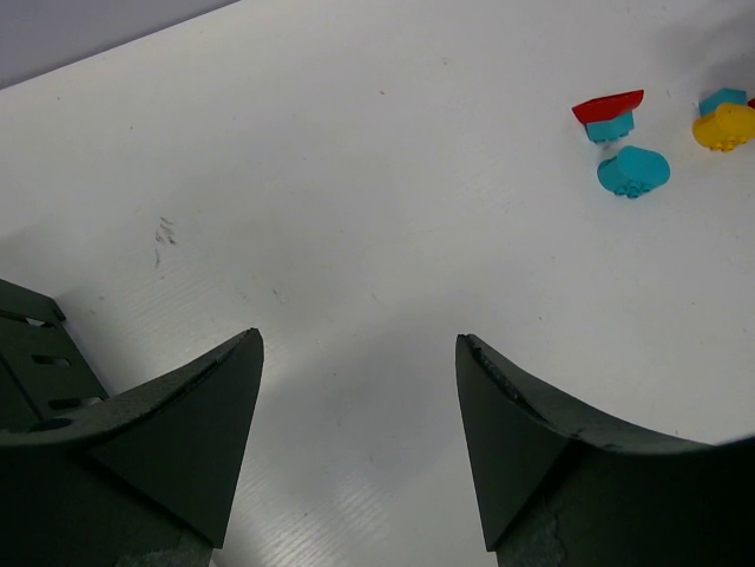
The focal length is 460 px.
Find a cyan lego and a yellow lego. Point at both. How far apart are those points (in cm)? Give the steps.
Cyan lego: pixel (638, 170), depth ≈ 46.5 cm
Yellow lego: pixel (724, 129), depth ≈ 50.1 cm
Difference in the image plane ≈ 12.8 cm
Depth difference = 50.1 - 46.5 = 3.6 cm
Distance = √(difference in the image plane² + depth difference²) = √(12.8² + 3.6²) = 13.3 cm
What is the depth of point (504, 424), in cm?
9.6
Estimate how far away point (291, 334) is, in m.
0.391
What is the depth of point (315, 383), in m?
0.387
